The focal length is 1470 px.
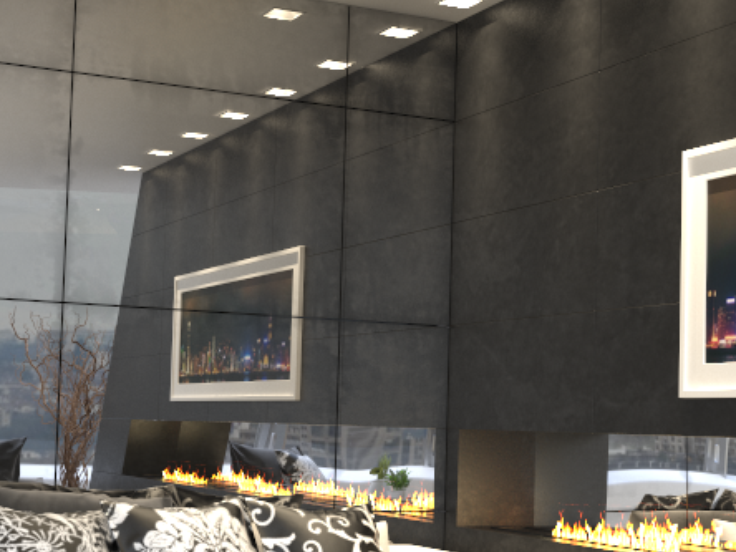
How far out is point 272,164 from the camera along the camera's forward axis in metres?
5.92

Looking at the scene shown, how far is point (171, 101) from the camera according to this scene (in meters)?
5.75

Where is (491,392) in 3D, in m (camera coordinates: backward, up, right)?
(-5.87, -0.46, 0.49)

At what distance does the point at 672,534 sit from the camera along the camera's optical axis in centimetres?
512

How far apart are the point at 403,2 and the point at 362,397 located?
1628 mm

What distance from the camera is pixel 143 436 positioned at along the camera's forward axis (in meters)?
5.60

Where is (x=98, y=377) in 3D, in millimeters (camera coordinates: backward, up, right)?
(-5539, -383, -1019)

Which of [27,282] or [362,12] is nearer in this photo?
[27,282]

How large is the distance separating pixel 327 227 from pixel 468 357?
787 mm

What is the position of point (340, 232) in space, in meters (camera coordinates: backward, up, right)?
(-6.03, 0.18, -0.11)

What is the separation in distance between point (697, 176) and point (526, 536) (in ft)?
5.31

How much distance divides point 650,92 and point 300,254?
1.61 metres

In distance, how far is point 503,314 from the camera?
5.83m

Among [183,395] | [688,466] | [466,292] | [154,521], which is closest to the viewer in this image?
[154,521]

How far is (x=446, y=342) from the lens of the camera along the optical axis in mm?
6204

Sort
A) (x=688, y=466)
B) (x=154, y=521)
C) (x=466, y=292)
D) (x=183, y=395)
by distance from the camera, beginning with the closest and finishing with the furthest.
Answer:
(x=154, y=521), (x=688, y=466), (x=183, y=395), (x=466, y=292)

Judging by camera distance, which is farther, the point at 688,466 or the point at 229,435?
the point at 229,435

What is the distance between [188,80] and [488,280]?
144 centimetres

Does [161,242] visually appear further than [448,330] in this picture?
No

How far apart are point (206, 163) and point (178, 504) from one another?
134 cm

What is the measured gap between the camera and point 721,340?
15.1ft

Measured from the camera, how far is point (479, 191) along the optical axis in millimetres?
6067

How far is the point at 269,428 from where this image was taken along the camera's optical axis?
5822 millimetres
